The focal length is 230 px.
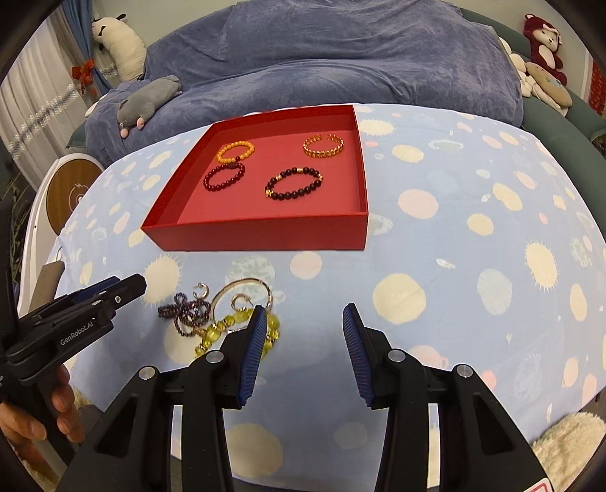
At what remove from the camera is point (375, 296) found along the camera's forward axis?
0.189m

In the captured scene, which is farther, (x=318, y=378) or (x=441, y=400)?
(x=318, y=378)

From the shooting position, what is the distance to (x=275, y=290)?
0.207 metres

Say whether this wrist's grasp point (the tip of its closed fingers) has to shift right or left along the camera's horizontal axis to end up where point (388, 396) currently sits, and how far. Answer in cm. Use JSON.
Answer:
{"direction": "right", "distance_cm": 2.6}

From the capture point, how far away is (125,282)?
0.147 meters

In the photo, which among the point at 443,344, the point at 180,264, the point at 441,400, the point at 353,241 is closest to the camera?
the point at 441,400

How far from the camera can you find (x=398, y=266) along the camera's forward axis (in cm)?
20.0

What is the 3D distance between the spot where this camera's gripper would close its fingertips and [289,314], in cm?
6.6

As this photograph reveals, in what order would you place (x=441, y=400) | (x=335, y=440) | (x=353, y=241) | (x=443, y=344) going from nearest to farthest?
1. (x=441, y=400)
2. (x=335, y=440)
3. (x=443, y=344)
4. (x=353, y=241)

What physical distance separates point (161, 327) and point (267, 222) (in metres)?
0.155

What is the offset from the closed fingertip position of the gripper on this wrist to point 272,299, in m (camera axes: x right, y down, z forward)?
(-0.029, 0.003, 0.073)

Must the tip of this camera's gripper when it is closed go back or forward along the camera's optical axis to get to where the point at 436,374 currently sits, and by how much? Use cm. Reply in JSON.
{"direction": "back", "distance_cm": 5.9}

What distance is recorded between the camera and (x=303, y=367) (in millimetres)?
166

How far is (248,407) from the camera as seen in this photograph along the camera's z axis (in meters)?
0.153

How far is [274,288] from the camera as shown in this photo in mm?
208

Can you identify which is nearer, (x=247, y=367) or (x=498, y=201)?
(x=247, y=367)

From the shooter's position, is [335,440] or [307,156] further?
[307,156]

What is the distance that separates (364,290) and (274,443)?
14.7 centimetres

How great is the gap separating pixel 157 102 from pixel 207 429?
1366mm

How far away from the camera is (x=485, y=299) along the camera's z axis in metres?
0.164

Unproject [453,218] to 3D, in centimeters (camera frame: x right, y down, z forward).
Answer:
(16.3, -4.0, 21.8)

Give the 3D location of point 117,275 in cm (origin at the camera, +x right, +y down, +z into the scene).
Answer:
(-26.1, 2.9, 25.1)

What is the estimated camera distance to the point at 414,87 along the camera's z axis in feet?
2.113

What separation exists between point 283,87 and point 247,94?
146 mm

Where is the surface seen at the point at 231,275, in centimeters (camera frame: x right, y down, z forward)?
(-7.2, 2.0, 22.3)

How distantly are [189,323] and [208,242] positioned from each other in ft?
0.277

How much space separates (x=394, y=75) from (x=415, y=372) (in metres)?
1.012
